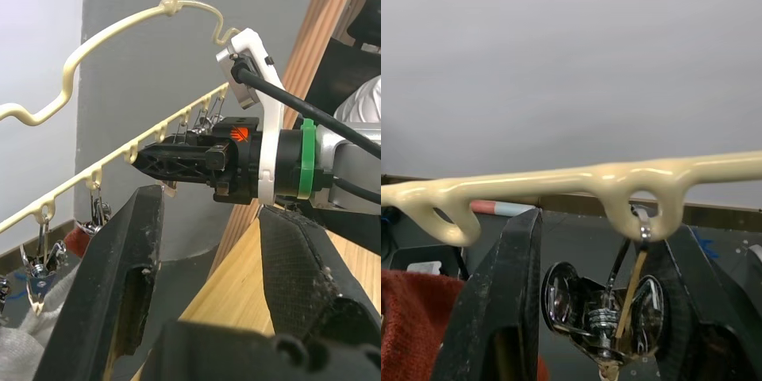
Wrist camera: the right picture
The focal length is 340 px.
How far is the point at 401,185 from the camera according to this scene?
0.076 meters

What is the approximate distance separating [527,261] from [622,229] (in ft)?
0.069

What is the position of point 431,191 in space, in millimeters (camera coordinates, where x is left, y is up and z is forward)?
(31, 0, 73)

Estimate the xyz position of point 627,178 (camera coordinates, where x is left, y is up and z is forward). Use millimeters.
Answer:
(-11, 2, 65)

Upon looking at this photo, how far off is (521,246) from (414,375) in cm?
8.5

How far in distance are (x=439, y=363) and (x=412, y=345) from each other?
8.1 cm

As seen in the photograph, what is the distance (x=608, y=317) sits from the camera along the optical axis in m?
0.087

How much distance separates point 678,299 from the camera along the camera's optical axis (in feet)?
0.224

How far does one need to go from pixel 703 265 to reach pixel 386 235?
119.3 centimetres

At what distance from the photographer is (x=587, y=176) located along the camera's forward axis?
0.067 metres

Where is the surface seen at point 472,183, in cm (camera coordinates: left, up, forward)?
(2.2, 0.2, 7.5)

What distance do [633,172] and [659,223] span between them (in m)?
0.013

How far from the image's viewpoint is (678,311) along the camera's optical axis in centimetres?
6.8

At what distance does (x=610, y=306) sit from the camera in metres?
0.088

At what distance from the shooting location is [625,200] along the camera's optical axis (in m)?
0.067

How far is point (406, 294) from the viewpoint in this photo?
134 millimetres

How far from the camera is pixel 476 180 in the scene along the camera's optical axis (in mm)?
76
